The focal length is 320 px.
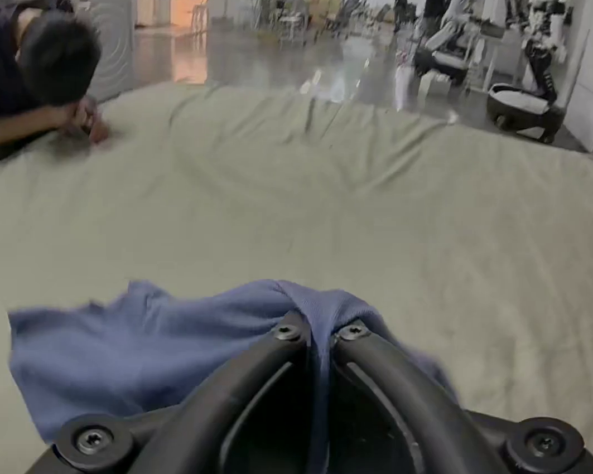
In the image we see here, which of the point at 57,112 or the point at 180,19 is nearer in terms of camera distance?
the point at 57,112

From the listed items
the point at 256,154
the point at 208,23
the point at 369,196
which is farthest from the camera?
the point at 208,23

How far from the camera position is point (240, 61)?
350.5 cm

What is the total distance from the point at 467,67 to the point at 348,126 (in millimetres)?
3502

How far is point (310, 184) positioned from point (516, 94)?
257.3 centimetres

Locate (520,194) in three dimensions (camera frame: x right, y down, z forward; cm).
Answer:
(49.0, -7.2, 58.1)

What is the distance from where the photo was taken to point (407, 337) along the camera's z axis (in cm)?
33.8

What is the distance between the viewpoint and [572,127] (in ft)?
7.53

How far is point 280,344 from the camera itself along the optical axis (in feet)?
0.30

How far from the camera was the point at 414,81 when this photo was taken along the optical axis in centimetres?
326.4

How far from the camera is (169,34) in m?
4.89

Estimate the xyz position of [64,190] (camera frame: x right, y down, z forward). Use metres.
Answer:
(-0.433, -0.064, 0.490)

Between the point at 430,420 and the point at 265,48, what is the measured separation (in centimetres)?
498.2

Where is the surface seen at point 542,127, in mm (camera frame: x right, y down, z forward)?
(2065, -825, 2010)

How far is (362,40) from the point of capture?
16.802ft

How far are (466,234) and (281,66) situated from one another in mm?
3626

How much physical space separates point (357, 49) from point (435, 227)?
517.3 centimetres

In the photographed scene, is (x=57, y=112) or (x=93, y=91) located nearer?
(x=57, y=112)

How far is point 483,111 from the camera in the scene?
104.05 inches

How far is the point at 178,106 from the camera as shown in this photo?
0.81m

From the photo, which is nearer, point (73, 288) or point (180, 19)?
point (73, 288)

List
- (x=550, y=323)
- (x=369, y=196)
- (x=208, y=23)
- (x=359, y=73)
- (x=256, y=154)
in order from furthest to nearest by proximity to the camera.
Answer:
1. (x=208, y=23)
2. (x=359, y=73)
3. (x=256, y=154)
4. (x=369, y=196)
5. (x=550, y=323)

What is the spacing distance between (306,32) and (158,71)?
3.49 m
